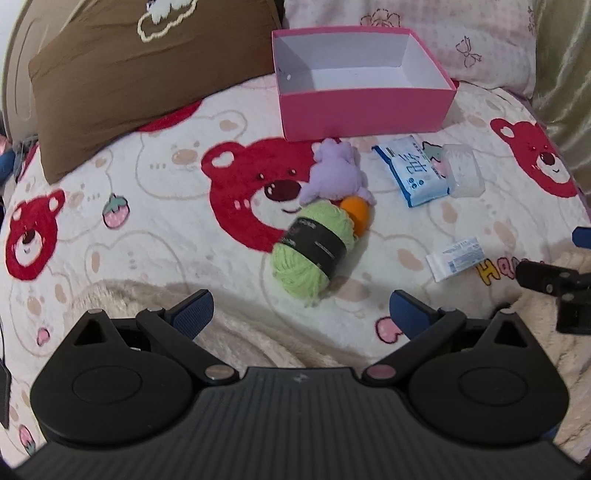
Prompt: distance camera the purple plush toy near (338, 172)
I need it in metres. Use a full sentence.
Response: The estimated depth of the purple plush toy near (338, 172) from the camera is 0.366 metres.

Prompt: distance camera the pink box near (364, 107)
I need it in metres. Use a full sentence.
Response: The estimated depth of the pink box near (364, 107) from the camera is 0.358 metres.

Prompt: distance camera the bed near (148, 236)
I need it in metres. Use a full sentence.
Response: The estimated depth of the bed near (148, 236) from the camera is 0.375 metres.

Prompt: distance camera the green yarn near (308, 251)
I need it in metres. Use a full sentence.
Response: The estimated depth of the green yarn near (308, 251) from the camera is 0.299 metres.

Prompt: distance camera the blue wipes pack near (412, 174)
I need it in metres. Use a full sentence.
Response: The estimated depth of the blue wipes pack near (412, 174) from the camera is 0.373 metres.

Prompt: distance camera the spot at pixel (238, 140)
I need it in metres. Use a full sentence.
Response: The estimated depth of the spot at pixel (238, 140) from the camera is 0.431 metres.

